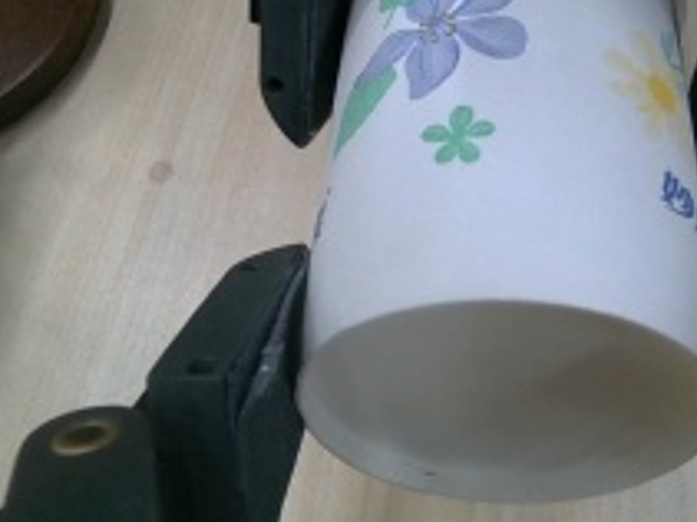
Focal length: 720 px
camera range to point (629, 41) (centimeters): 8.1
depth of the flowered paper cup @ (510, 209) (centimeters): 6.8
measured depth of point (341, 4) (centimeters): 12.3
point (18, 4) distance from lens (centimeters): 19.5
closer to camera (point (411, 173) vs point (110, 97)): point (411, 173)
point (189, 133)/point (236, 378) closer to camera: point (236, 378)
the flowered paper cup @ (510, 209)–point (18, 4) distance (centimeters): 17.3
